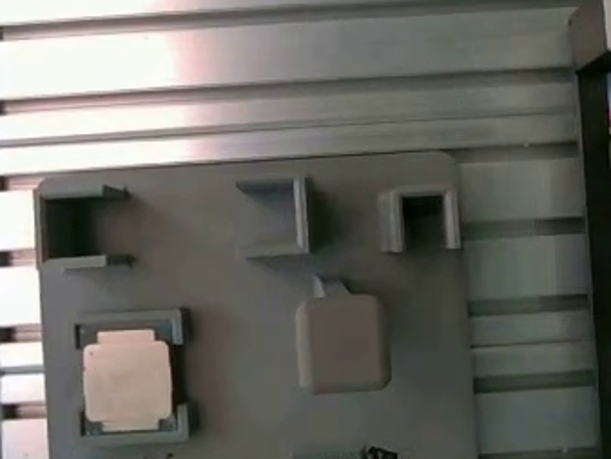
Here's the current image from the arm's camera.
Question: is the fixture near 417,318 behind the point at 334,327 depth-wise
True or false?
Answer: True.

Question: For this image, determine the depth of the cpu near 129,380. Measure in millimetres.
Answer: 354 mm.

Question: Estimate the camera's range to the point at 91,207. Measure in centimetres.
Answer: 37.1 cm.

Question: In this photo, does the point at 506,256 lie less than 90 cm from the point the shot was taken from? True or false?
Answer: True.

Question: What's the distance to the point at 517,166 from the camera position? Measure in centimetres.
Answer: 37.4 cm.

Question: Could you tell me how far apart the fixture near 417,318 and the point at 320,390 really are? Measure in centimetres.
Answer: 14.8 cm.

